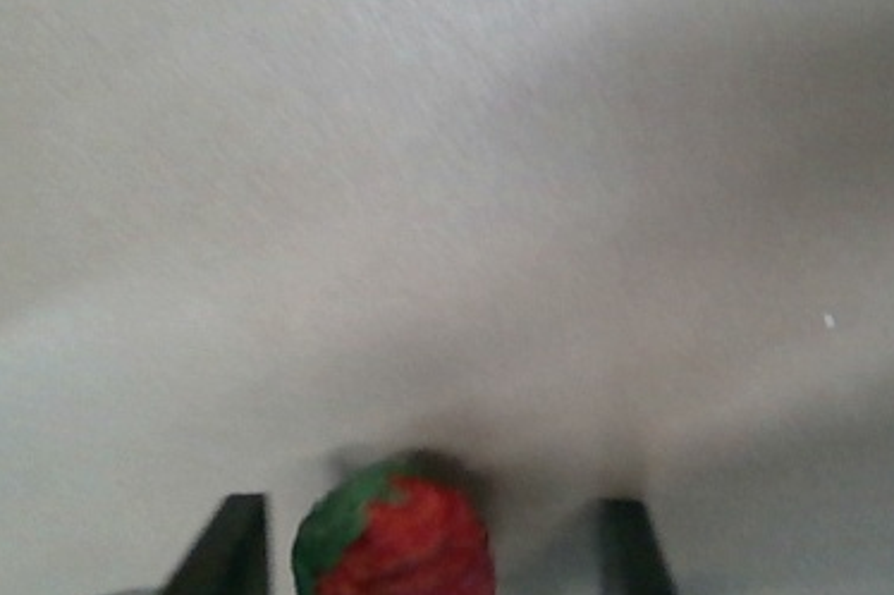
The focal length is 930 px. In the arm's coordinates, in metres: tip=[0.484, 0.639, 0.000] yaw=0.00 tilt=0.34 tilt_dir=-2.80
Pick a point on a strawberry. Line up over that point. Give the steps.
Strawberry: pixel (390, 550)
Spot straight below the gripper: (439, 543)
Gap right in the picture ~ 0.000 m
Gap up in the picture ~ 0.010 m
Picture right, in the arm's axes = (cos(yaw), sin(yaw)) = (cos(0.00), sin(0.00)) = (1.000, 0.000)
Picture up, in the arm's axes = (-sin(yaw), cos(yaw)) = (0.000, 1.000)
Move = gap right * picture right + gap up * picture up = 0.000 * (1.000, 0.000) + 0.010 * (0.000, 1.000) = (0.000, 0.010) m
Goal = tip + move = (0.484, 0.639) + (0.000, 0.010) = (0.484, 0.649) m
Length of the move = sqrt(0.000**2 + 0.010**2) = 0.010 m
Lined up before the move (within 0.02 m)? 0.010 < 0.02, so yes
